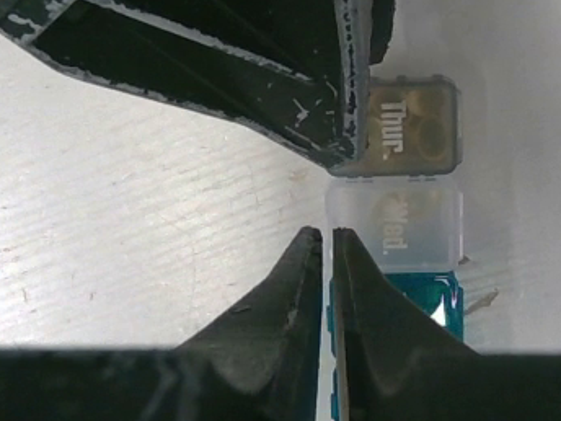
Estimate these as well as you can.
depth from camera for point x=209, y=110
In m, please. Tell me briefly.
It's 0.14 meters away.
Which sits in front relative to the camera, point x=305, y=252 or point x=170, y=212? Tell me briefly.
I'd say point x=305, y=252.
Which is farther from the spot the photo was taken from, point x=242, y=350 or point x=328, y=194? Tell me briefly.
I'd go with point x=328, y=194.
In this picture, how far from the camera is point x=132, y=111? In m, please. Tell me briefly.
I'd estimate 0.22 meters.
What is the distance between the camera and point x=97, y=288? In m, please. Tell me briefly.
0.23 meters from the camera.
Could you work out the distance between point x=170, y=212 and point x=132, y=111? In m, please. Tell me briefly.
I get 0.04 meters.
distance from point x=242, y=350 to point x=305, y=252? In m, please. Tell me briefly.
~0.05 meters
